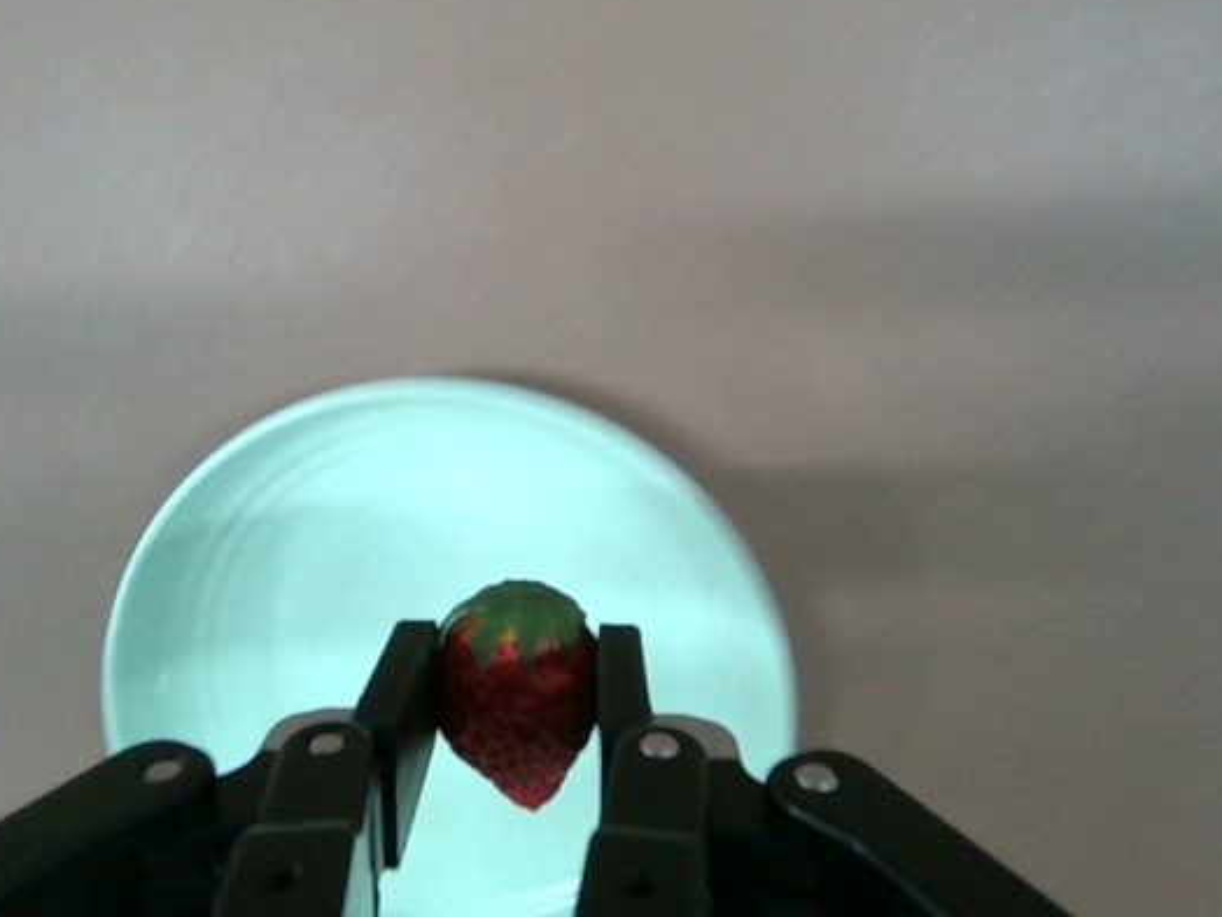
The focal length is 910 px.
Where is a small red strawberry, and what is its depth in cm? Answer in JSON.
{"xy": [514, 642], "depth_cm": 14.7}
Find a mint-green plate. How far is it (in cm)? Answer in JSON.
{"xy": [360, 509], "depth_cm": 27.0}
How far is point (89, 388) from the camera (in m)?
0.276
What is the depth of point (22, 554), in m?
0.287
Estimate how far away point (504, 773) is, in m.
0.151
